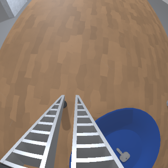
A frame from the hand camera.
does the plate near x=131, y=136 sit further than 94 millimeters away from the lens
yes
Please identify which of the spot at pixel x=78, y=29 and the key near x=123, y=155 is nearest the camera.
the key near x=123, y=155
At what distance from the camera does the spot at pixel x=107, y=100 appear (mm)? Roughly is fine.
211 millimeters
